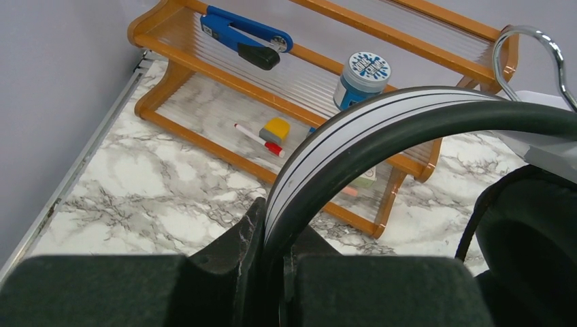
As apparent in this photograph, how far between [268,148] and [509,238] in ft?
1.44

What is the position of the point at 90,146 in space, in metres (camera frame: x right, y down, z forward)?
(-0.368, -0.038, 0.533)

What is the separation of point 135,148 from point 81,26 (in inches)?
8.66

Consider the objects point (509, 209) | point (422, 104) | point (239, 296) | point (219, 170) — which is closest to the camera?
point (239, 296)

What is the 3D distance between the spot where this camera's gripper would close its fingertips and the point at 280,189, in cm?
4.9

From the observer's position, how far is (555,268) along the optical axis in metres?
0.13

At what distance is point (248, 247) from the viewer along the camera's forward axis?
82 millimetres

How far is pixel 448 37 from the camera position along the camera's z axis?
1.186 ft

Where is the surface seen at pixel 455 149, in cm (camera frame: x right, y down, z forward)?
(36.2, -3.8, 64.4)

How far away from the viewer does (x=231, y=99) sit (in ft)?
2.05

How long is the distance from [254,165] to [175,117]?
19.5 centimetres

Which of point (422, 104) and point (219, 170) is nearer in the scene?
point (422, 104)

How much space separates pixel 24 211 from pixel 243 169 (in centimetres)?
34.5

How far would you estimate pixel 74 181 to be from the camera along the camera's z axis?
48.6cm

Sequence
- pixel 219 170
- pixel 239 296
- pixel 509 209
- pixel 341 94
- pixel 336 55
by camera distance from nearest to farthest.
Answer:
pixel 239 296 < pixel 509 209 < pixel 341 94 < pixel 336 55 < pixel 219 170

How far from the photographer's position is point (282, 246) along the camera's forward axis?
0.08 m

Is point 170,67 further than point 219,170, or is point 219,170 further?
point 170,67

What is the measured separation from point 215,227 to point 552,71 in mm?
692

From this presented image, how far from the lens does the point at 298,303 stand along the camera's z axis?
3.1cm

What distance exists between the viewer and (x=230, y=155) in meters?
0.53

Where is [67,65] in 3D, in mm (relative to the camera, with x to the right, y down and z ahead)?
(-370, -167, 480)

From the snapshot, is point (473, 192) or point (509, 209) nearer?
point (509, 209)

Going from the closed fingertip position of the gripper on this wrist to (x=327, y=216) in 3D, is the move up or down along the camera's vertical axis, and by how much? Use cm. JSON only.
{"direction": "down", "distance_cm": 6.8}

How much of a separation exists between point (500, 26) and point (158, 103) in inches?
25.29

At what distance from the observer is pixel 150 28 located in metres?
0.47

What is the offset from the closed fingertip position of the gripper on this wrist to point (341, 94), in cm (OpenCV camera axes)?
(8.0, -12.2, 27.1)

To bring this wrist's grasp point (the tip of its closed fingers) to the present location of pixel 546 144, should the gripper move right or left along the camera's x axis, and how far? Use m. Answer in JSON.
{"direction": "right", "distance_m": 0.088}
